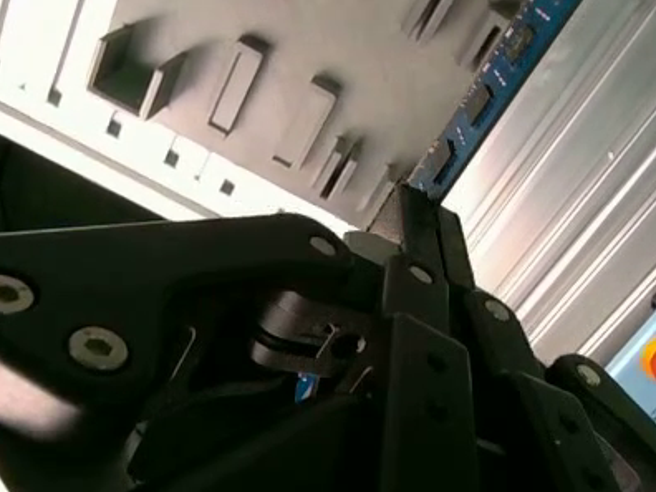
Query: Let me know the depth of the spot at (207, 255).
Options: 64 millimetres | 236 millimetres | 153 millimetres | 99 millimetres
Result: 99 millimetres
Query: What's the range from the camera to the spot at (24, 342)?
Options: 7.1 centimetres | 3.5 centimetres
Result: 7.1 centimetres
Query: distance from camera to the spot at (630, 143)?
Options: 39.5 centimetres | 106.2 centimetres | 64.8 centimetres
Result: 39.5 centimetres
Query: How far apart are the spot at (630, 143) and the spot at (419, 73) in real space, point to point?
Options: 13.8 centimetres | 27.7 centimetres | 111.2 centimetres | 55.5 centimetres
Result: 13.8 centimetres
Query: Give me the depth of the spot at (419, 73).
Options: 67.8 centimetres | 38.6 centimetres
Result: 38.6 centimetres
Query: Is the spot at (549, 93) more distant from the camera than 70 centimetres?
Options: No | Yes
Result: No
